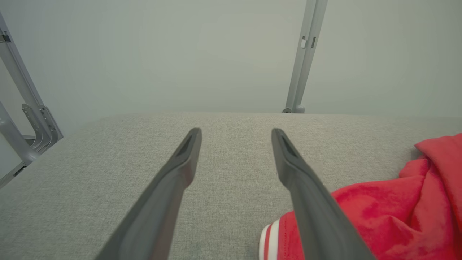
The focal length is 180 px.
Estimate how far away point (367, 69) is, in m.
0.64
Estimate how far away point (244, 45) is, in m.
0.58
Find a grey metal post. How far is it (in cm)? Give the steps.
Pixel: (305, 54)
Opposite edges: (295, 54), (313, 58)
Apparent size = √((313 - 295)² + (58 - 54)²) = 18 px
True size ≈ 6.7 cm
Depth = focal length · true size / apparent size = 180 · 6.7 / 18 = 67.0 cm
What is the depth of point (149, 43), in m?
0.57
